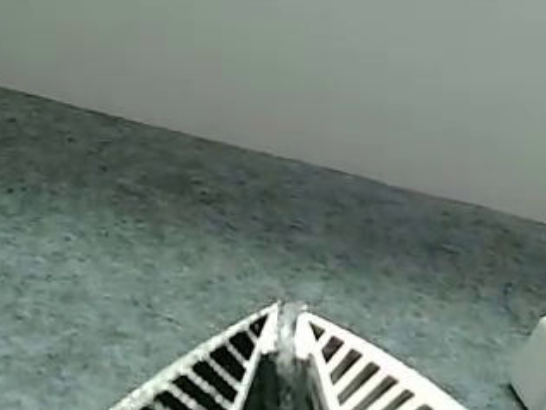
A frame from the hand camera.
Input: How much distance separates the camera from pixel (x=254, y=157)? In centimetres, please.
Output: 35.9cm
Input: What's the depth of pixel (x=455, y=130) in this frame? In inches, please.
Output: 14.6in
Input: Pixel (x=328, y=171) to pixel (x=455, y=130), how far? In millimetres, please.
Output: 65mm
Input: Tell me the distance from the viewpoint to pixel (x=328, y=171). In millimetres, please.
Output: 369mm
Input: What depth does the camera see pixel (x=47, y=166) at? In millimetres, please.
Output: 298mm
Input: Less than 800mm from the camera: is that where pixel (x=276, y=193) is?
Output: yes
